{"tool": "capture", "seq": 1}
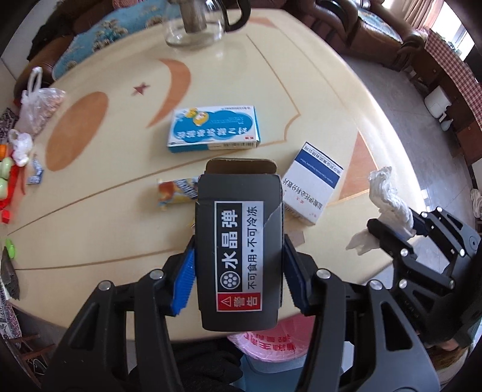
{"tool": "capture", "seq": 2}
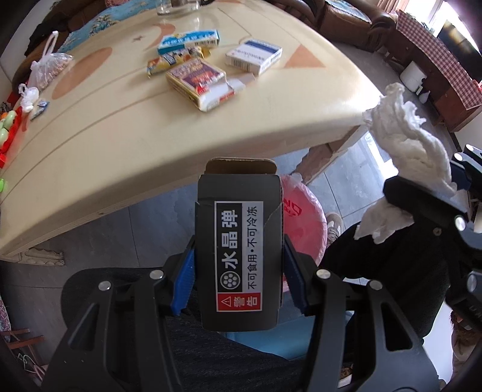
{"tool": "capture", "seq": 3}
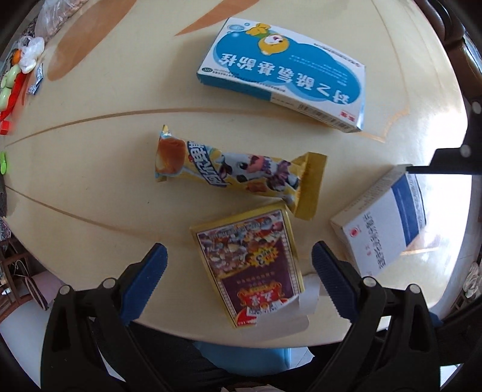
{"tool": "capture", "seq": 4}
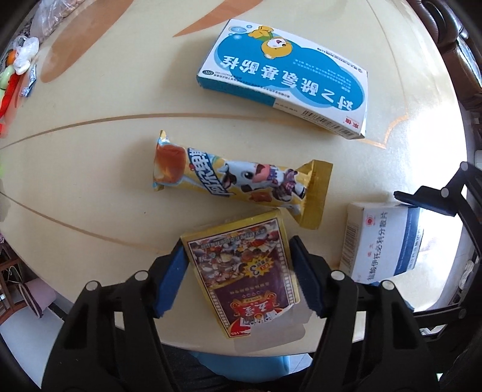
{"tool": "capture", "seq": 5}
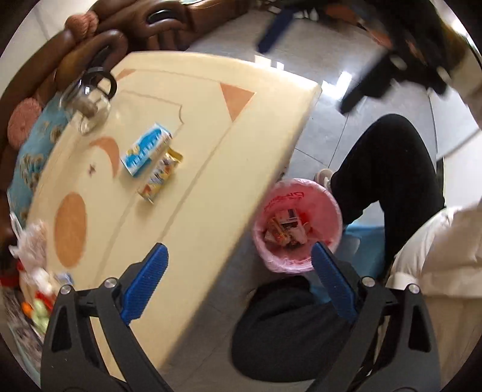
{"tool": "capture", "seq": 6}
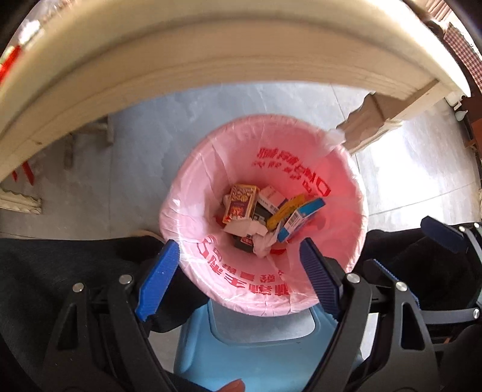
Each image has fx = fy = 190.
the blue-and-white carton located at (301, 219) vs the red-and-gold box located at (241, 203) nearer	blue-and-white carton
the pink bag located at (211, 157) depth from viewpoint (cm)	24.0
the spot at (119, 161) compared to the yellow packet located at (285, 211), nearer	yellow packet located at (285, 211)
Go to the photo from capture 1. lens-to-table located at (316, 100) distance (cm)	26.5
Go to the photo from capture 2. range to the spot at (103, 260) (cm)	56.0
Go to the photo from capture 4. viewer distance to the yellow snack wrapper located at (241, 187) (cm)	9.4
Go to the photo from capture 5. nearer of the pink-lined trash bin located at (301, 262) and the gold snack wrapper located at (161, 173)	gold snack wrapper
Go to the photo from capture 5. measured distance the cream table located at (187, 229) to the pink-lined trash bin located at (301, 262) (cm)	35.8
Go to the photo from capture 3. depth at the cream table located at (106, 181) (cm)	13.0
